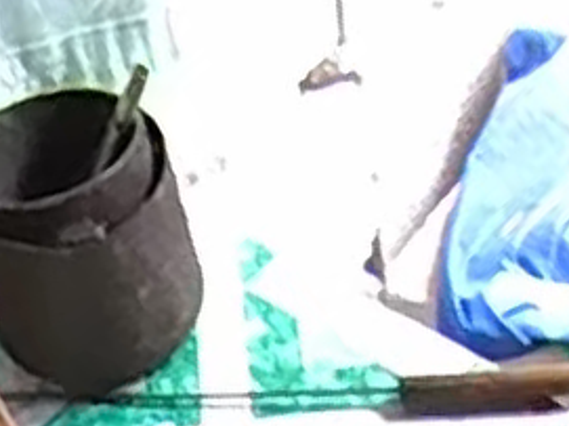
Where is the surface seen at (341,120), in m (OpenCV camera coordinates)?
(0.039, -0.064, 0.950)

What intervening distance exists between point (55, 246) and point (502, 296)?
38.8 centimetres

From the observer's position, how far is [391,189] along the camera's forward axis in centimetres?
101.5

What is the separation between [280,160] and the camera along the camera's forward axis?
2.981 ft

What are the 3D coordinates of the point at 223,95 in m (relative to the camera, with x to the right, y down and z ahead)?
(-0.038, -0.073, 0.860)

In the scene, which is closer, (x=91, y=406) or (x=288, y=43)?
(x=91, y=406)

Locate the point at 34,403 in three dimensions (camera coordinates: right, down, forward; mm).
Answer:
(-108, 83, 601)

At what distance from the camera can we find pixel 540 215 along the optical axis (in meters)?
0.896

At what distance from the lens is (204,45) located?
839 millimetres

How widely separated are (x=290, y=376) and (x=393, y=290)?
34.8 cm

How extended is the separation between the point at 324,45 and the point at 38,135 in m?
0.348

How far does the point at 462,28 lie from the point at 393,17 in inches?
3.46

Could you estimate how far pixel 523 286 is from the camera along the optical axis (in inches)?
33.56

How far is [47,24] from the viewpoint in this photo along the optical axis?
2.242ft

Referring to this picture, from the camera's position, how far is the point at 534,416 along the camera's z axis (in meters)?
0.544

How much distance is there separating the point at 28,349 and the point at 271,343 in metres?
0.104

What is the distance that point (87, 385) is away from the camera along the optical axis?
23.08 inches

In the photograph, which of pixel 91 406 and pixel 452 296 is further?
pixel 452 296

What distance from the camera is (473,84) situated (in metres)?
1.072

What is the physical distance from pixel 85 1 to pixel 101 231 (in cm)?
17.8
